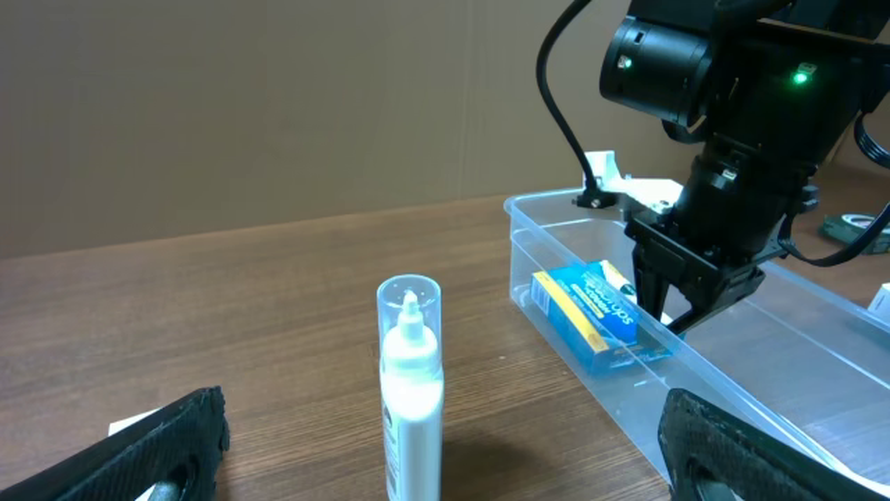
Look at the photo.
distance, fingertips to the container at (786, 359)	39 centimeters
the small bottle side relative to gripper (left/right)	left
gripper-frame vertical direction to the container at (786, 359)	down
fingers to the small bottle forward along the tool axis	9 centimeters
